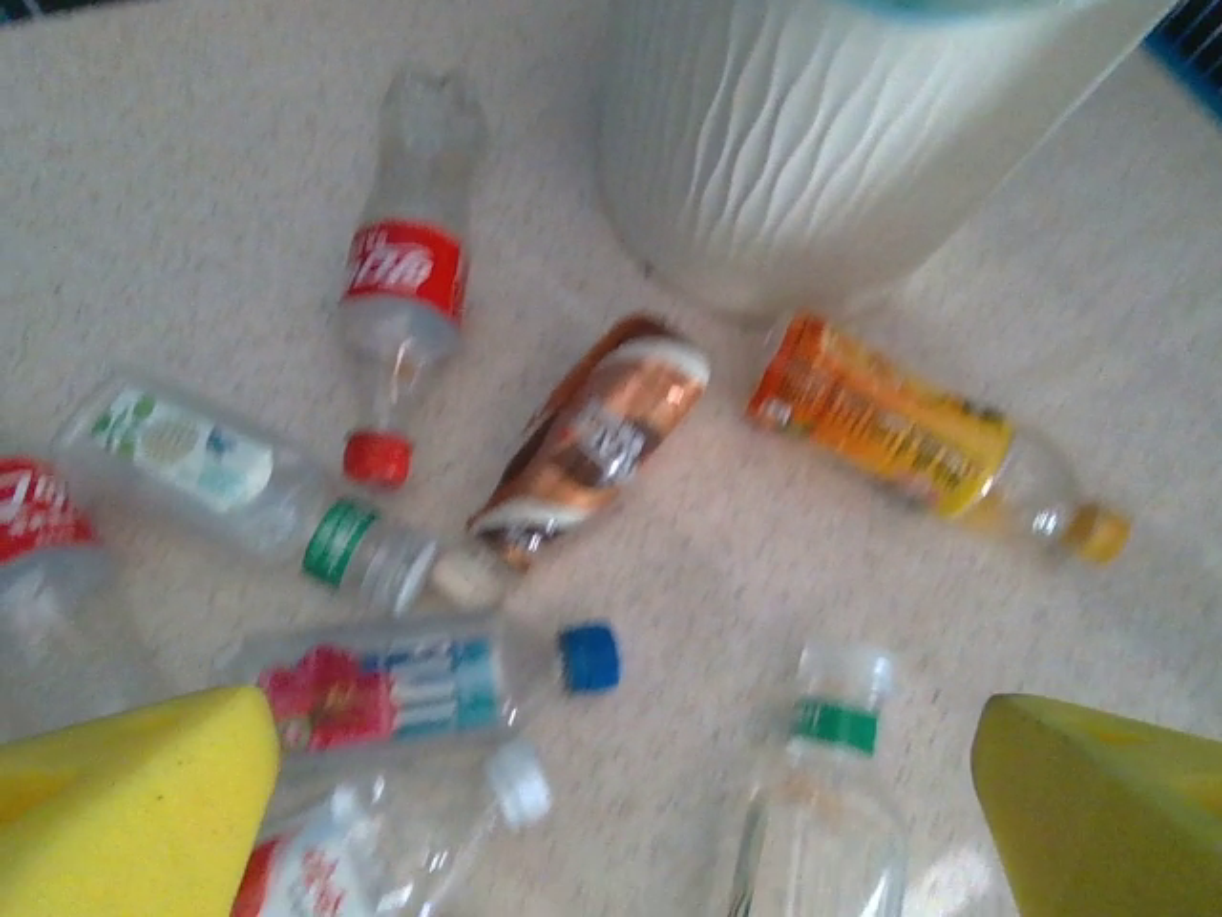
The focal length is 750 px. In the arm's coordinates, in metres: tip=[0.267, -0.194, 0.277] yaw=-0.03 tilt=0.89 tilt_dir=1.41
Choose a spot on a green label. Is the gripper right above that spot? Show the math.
Green label: at (346, 524)
Spot straight below the gripper: (535, 764)
Error right in the image ≈ -0.086 m
Error up in the image ≈ 0.094 m
Image right, in the arm's axes = (cos(yaw), sin(yaw)) = (cos(-0.03), sin(-0.03)) = (1.000, -0.030)
Image up, in the arm's axes = (-sin(yaw), cos(yaw)) = (0.030, 1.000)
Move = error right × image right + error up × image up = -0.086 × (1.000, -0.030) + 0.094 × (0.030, 1.000) = (-0.083, 0.097) m
Target = tip + move = (0.267, -0.194) + (-0.083, 0.097) = (0.184, -0.097) m
Distance to move = √((-0.083)² + 0.097²) = 0.128 m
Lined up (within 0.02 m)? 0.128 ≥ 0.02, so no
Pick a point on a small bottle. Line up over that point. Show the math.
Small bottle: at (146, 444)
Spot straight below the gripper: (535, 764)
Error right in the image ≈ -0.170 m
Error up in the image ≈ 0.120 m
Image right, in the arm's axes = (cos(yaw), sin(yaw)) = (cos(-0.03), sin(-0.03)) = (1.000, -0.030)
Image up, in the arm's axes = (-sin(yaw), cos(yaw)) = (0.030, 1.000)
Move = error right × image right + error up × image up = -0.170 × (1.000, -0.030) + 0.120 × (0.030, 1.000) = (-0.166, 0.125) m
Target = tip + move = (0.267, -0.194) + (-0.166, 0.125) = (0.101, -0.069) m
Distance to move = √((-0.166)² + 0.125²) = 0.208 m
Lined up before the move (within 0.02 m)? 0.208 ≥ 0.02, so no
